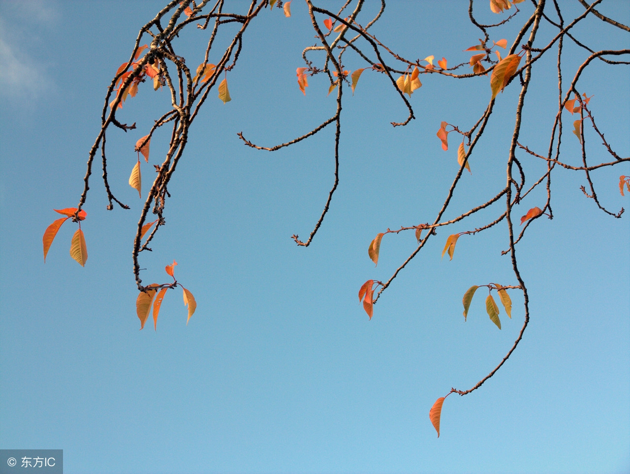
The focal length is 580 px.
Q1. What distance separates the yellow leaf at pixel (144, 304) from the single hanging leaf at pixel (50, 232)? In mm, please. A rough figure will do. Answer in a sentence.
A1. The distance is about 209 millimeters.

